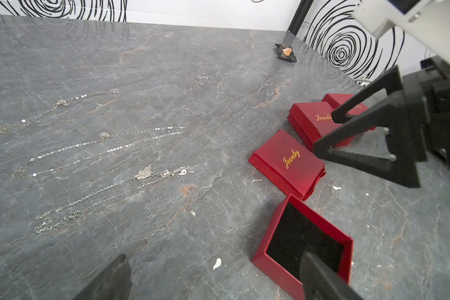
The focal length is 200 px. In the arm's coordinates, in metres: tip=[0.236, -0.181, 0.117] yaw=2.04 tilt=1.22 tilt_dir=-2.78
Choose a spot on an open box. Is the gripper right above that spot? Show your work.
Open box: pixel (302, 243)
Going straight down, the gripper lands at: (179, 298)
Offset right in the image ≈ 0.122 m
Offset up in the image ≈ 0.046 m
Image right, in the arm's axes = (cos(yaw), sin(yaw)) = (cos(2.04), sin(2.04)) = (-0.452, 0.892)
Image up, in the arm's axes = (-sin(yaw), cos(yaw)) = (-0.892, -0.452)
Move = offset right × image right + offset up × image up = 0.122 × (-0.452, 0.892) + 0.046 × (-0.892, -0.452) = (-0.096, 0.088) m
New position = tip + move = (0.236, -0.181) + (-0.096, 0.088) = (0.140, -0.093) m
Length of the move = √((-0.096)² + 0.088²) = 0.130 m
Lined up (within 0.02 m)? 0.130 ≥ 0.02, so no
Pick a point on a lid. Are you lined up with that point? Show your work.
Lid: pixel (287, 162)
Going straight down, the gripper lands at: (179, 298)
Offset right in the image ≈ 0.133 m
Offset up in the image ≈ 0.150 m
Image right, in the arm's axes = (cos(yaw), sin(yaw)) = (cos(2.04), sin(2.04)) = (-0.452, 0.892)
Image up, in the arm's axes = (-sin(yaw), cos(yaw)) = (-0.892, -0.452)
Move = offset right × image right + offset up × image up = 0.133 × (-0.452, 0.892) + 0.150 × (-0.892, -0.452) = (-0.194, 0.051) m
New position = tip + move = (0.236, -0.181) + (-0.194, 0.051) = (0.042, -0.130) m
Length of the move = √((-0.194)² + 0.051²) = 0.201 m
Lined up (within 0.02 m)? 0.201 ≥ 0.02, so no
